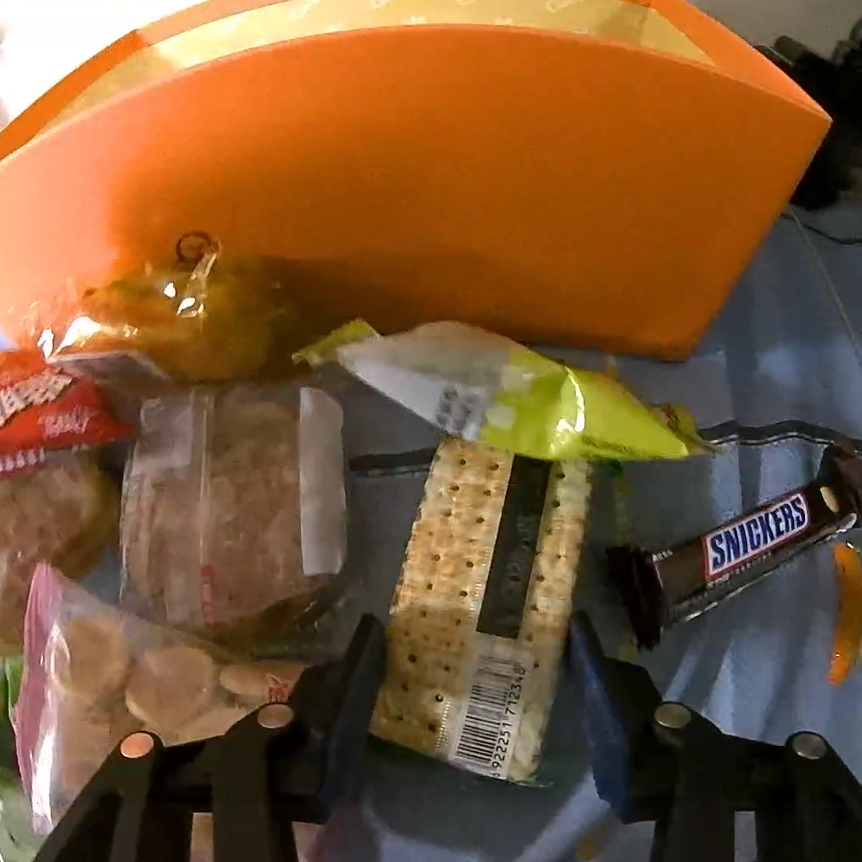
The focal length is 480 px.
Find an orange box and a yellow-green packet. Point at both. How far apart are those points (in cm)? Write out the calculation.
Orange box: at (395, 205), depth ≈ 11.0 cm
Yellow-green packet: at (550, 409), depth ≈ 10.3 cm
Offset across the image ≈ 7.0 cm
Depth offset = 11.0 - 10.3 = 0.7 cm
Distance = √(offset across the image² + depth offset²) = √(7.0² + 0.7²) = 7.0 cm
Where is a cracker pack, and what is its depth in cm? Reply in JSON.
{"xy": [488, 564], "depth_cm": 11.8}
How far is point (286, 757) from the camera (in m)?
0.069
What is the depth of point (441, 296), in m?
0.145
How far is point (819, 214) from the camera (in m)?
0.221
